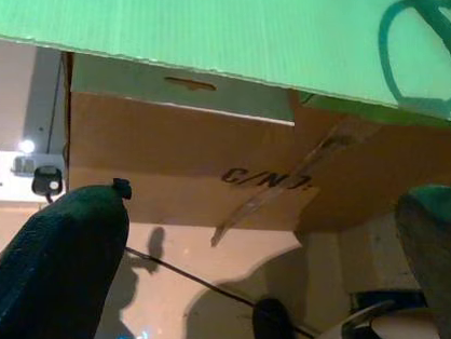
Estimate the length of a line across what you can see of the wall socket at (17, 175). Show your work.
Actual size ≈ 8.5 cm
Edge pixels: (15, 207), (19, 152)
Apparent size = √((19 - 15)² + (207 - 152)²) = 55 px
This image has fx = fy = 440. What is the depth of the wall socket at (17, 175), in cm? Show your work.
Distance = focal length × actual size / apparent size = 440 × 8.5 / 55 = 68.0 cm
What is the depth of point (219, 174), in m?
0.490
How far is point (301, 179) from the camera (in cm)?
52.9
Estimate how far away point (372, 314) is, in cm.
46.1
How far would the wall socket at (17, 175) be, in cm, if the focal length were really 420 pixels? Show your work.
Distance = focal length × actual size / apparent size = 420 × 8.5 / 55 = 64.9 cm
